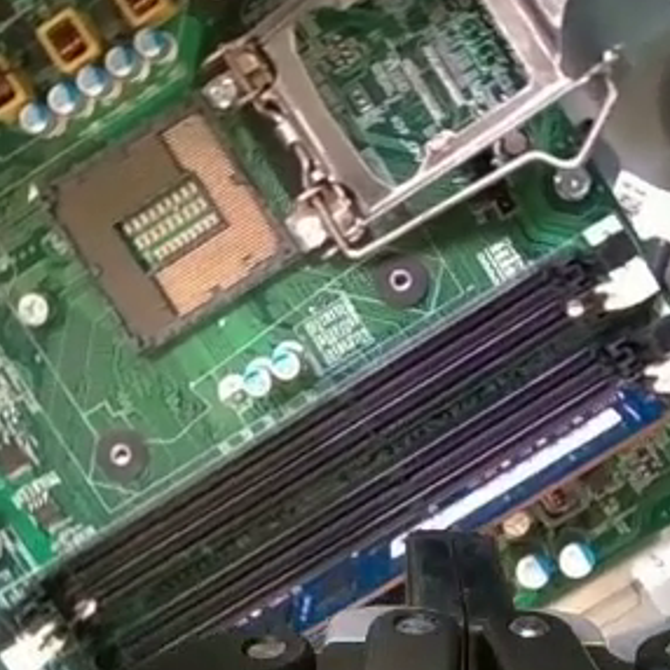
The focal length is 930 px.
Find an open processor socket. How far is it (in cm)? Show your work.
Location: (172, 216)
Opposite edges: (120, 148), (221, 306)
Apparent size = sqrt((221 - 120)^2 + (306 - 148)^2) = 188 px
Physical size ≈ 4.0 cm
Depth = focal length * physical size / apparent size = 930 * 4.0 / 188 = 19.8 cm
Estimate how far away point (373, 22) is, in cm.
19.9
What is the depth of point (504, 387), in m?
0.20
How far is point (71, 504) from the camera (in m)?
0.21
